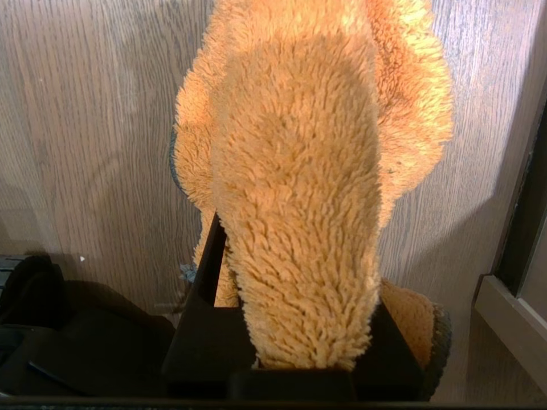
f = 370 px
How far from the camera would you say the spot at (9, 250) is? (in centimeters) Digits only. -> 51.1
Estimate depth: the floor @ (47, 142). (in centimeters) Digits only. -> 44.6
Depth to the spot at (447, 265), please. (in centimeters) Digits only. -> 53.4
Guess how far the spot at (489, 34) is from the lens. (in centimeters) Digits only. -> 40.8
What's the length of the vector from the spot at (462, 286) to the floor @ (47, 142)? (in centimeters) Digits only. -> 60.5
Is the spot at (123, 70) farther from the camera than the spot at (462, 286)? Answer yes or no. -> no
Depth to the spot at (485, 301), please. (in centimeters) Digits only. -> 53.8
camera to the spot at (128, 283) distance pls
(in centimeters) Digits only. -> 53.7
